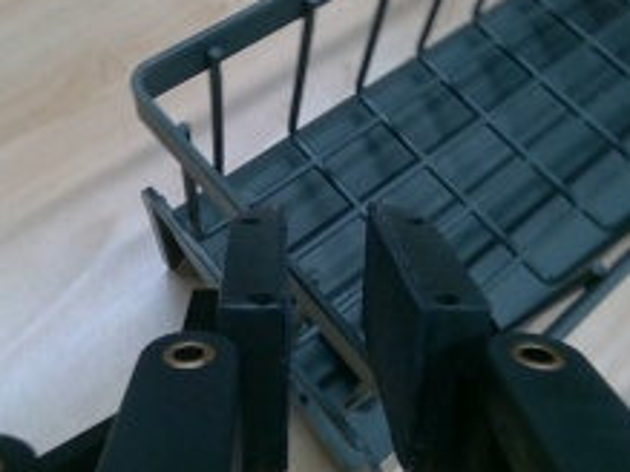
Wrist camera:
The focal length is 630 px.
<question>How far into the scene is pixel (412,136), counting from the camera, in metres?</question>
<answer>0.244 metres.</answer>
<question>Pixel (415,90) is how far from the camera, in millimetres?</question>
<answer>253 millimetres.</answer>
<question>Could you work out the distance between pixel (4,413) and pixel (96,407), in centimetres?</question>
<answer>2.8 centimetres.</answer>
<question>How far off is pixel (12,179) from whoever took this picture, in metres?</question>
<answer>0.220 metres.</answer>
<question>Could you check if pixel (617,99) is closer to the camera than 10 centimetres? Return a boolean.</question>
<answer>False</answer>
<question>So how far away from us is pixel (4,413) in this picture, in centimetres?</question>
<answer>18.7 centimetres.</answer>
